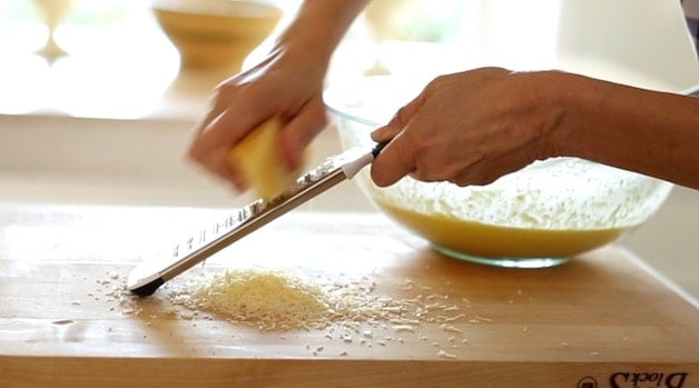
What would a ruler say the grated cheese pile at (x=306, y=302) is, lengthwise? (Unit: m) About 0.21 metres.
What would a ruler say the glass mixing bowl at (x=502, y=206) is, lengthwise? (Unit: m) About 0.24 metres.
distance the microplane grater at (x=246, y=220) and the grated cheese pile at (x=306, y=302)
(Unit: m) About 0.07 metres.
